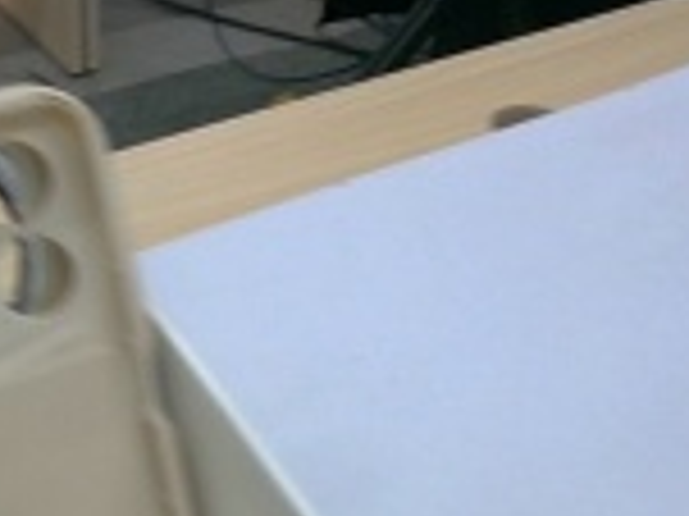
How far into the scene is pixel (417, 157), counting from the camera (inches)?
Somewhere near 20.4 inches.
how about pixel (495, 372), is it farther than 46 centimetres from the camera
No.
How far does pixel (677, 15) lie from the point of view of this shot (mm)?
It's 694 millimetres away.
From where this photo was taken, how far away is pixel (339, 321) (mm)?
The camera is 381 millimetres from pixel (339, 321).
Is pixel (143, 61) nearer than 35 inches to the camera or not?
No.
